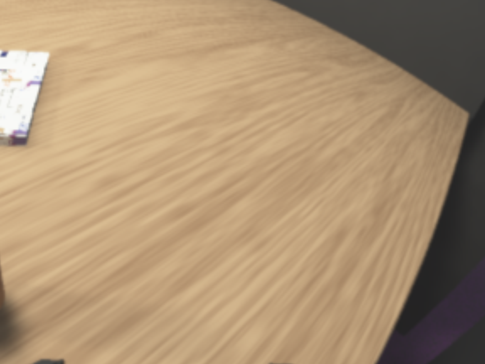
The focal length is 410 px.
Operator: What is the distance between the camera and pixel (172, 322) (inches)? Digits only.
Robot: 7.6
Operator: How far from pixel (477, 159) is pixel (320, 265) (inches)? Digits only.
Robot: 30.4
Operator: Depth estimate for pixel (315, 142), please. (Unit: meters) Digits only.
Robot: 0.394
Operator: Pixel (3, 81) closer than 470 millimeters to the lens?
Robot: Yes
